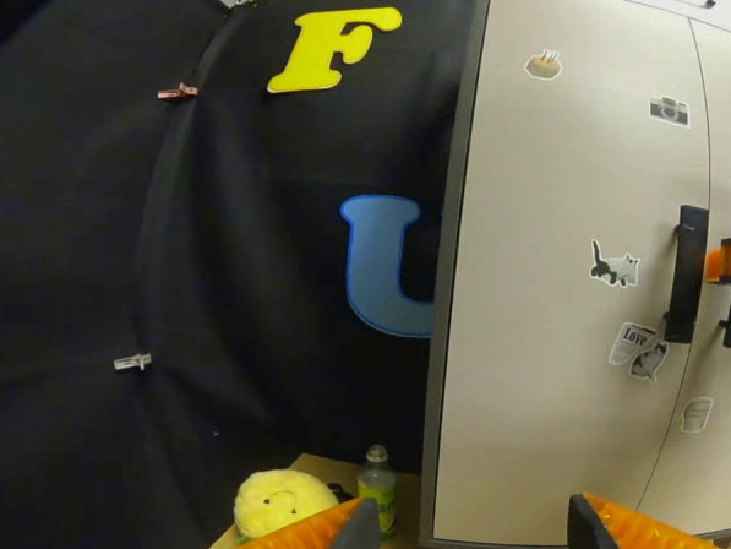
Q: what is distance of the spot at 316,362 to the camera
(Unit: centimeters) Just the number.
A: 81.3
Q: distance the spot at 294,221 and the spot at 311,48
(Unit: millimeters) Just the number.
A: 479
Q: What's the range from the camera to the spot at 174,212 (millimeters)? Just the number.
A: 828
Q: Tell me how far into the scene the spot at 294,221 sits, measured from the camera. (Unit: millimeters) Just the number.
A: 806
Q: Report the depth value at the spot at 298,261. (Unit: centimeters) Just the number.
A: 80.8
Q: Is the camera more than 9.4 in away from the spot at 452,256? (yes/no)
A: yes
